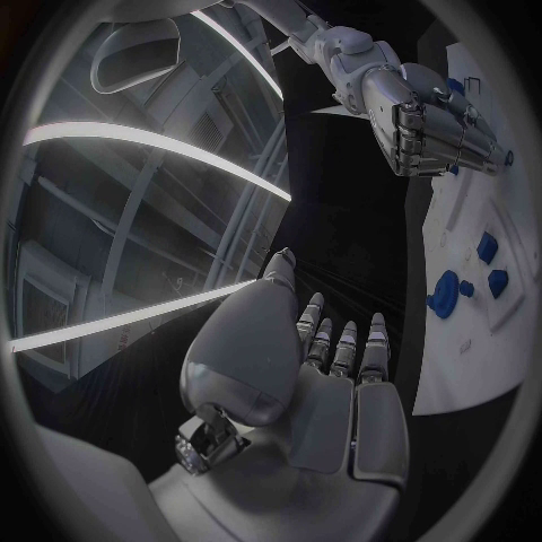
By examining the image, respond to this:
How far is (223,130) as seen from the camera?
7.427 feet

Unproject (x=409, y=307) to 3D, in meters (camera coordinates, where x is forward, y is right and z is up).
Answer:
(0.251, 0.298, -0.061)

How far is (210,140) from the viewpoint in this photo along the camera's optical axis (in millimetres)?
2187

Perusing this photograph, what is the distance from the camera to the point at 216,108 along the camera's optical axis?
1.982 metres

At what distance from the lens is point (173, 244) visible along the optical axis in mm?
2235

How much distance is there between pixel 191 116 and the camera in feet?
5.761

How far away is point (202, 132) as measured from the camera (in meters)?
2.021

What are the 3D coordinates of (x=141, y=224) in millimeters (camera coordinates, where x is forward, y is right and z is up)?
(1702, -1913, 572)

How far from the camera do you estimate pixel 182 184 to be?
6.514 feet

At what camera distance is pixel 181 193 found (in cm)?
203.0

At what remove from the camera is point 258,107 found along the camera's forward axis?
2321 mm
